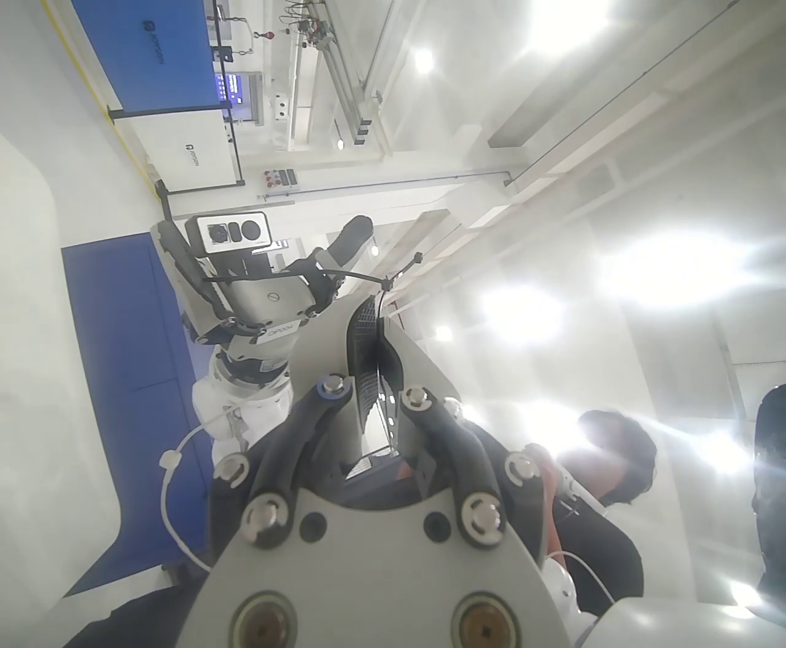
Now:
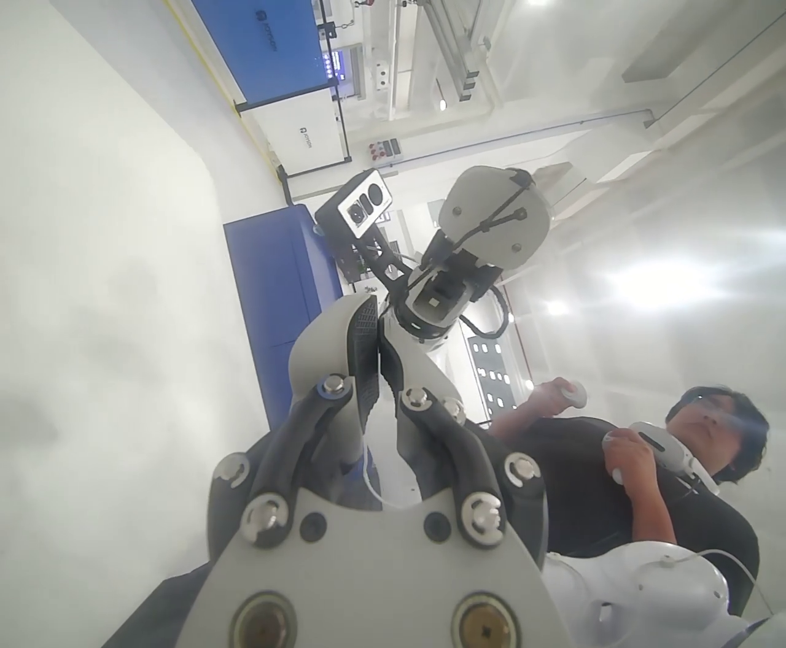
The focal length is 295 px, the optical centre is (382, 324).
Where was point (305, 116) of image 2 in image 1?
[192, 133]
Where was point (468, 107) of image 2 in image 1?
[362, 150]
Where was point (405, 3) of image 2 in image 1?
[305, 45]
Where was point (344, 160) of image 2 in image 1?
[236, 183]
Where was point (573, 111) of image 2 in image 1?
[450, 167]
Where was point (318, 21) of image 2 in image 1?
[212, 42]
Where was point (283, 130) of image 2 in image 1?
[165, 144]
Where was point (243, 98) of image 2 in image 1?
[119, 105]
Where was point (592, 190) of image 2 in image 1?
[466, 234]
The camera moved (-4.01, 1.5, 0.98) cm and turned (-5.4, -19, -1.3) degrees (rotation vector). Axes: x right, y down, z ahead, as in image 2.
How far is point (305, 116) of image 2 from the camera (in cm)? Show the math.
Match in image 1: (192, 133)
Lens distortion: too large to triangulate
Estimated depth: about 349.5 cm
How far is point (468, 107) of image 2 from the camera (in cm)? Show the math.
Match in image 1: (362, 150)
Lens distortion: small
With the camera's turn undone = (362, 150) rotated by (5.4, 19, 1.3) degrees = (469, 103)
Shift in y = 103 - 107 = -4 px, too small to triangulate
Estimated depth: about 455.5 cm
